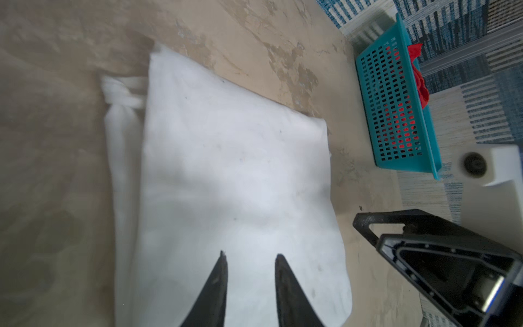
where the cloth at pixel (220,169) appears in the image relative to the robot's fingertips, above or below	above
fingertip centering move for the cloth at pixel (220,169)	left 21 millimetres; up 20 millimetres
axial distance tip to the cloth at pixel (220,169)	56 millimetres
